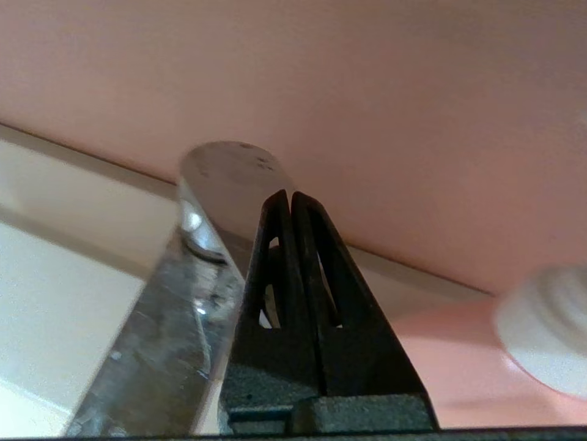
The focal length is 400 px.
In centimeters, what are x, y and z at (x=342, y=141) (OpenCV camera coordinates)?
(2.3, -3.8, 19.0)

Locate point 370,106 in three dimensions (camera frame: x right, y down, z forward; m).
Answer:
(0.033, -0.049, 0.173)

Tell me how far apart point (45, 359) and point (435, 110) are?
256mm

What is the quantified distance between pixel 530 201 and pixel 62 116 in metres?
0.261

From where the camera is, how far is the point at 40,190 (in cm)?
27.0

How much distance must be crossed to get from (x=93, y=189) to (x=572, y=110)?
0.835ft

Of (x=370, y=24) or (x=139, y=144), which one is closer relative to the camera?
(x=370, y=24)

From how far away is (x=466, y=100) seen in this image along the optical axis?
0.160m

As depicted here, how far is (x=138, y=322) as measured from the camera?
0.154 meters

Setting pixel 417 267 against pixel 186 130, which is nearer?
pixel 186 130

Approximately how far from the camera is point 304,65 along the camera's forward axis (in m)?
0.170

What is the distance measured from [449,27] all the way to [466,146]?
5.0cm

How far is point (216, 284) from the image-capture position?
0.170 metres

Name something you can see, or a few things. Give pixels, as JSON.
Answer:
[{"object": "chrome faucet", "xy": [213, 245]}]

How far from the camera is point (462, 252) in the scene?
22.4 cm

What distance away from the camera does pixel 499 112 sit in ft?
0.527

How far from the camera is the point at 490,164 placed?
176 millimetres

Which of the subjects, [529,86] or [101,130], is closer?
[529,86]
